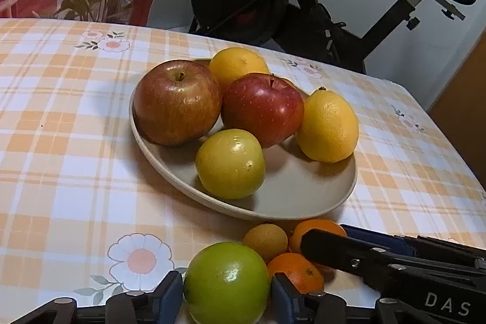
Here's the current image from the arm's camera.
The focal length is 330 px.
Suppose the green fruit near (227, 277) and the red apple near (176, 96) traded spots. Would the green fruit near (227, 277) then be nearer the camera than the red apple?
no

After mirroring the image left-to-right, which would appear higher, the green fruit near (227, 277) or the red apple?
the red apple

